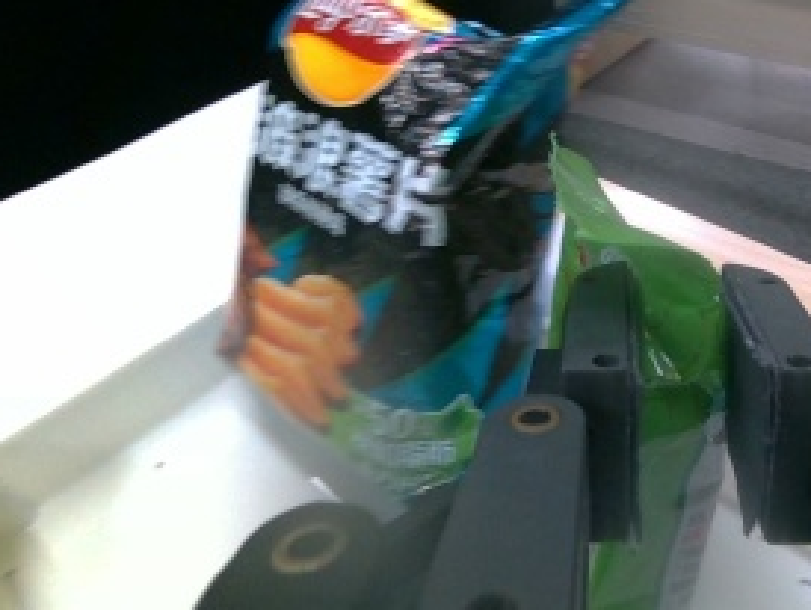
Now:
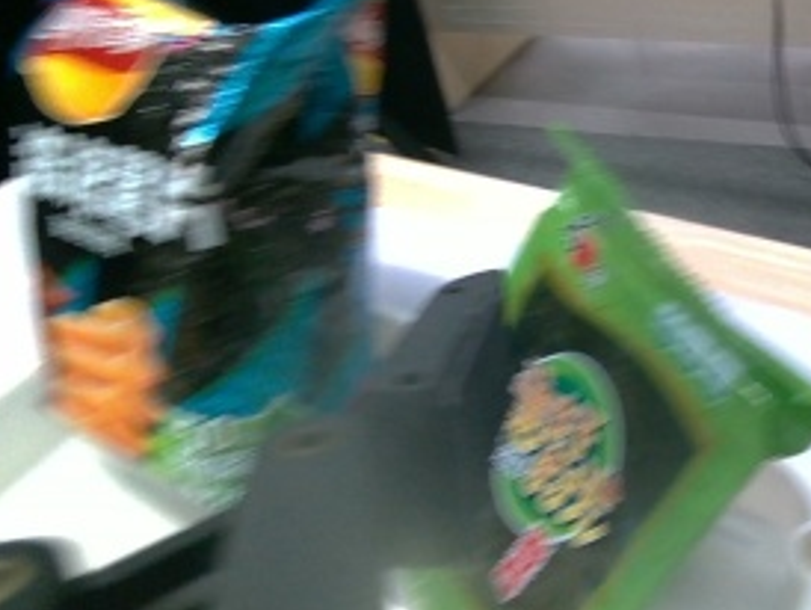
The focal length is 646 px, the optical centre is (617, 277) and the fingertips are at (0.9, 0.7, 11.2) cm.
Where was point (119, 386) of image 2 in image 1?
[307, 358]
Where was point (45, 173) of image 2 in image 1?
[284, 143]
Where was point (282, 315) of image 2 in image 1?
[479, 317]
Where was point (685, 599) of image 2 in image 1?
out of view
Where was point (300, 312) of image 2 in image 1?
[493, 315]
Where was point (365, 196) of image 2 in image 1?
[555, 204]
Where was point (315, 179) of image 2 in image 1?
[519, 184]
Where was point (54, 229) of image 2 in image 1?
[285, 197]
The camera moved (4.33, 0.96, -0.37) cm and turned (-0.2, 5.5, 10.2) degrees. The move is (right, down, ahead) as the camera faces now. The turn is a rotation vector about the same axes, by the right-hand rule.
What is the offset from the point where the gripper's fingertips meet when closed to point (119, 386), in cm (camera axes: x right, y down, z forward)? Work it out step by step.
Same point in image 1: (307, 358)
Lens distortion: small
Corrected for the turn = (307, 358) rotated by (0.2, -5.5, -10.2) degrees = (248, 422)
Shift in x = 248 − 119 = 129 px
Pixels from centre = 248 − 617 = -369 px
Depth = (focal length × move right − pixels from centre × move ahead) ÷ shift = (646 × 4.33 − (-369) × (-0.37)) ÷ 129 = (2797.18 − 136.53) ÷ 129 = 2660.65 ÷ 129 = 20.6 cm
Right of the camera ≈ -16.1 cm
Down from the camera ≈ 3.5 cm
Offset = (right, down, depth) − fingertips = (-16.1, 3.5, 20.6) − (0.9, 0.7, 11.2) = (-17.0, 2.8, 9.4) cm
Between the fingers? no
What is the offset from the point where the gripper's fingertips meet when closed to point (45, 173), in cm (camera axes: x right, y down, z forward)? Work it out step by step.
Same point in image 1: (284, 143)
Lens distortion: small
Corrected for the turn = (284, 143) rotated by (0.2, -5.5, -10.2) degrees = (181, 203)
Shift in x = 181 − 45 = 136 px
Pixels from centre = 181 − 617 = -436 px
Depth = (focal length × move right − pixels from centre × move ahead) ÷ shift = (646 × 4.33 − (-436) × (-0.37)) ÷ 136 = (2797.18 − 161.32) ÷ 136 = 2635.86 ÷ 136 = 19.4 cm
Right of the camera ≈ -17.4 cm
Down from the camera ≈ -3.2 cm
Offset = (right, down, depth) − fingertips = (-17.4, -3.2, 19.4) − (0.9, 0.7, 11.2) = (-18.3, -3.9, 8.2) cm
Between the fingers? no
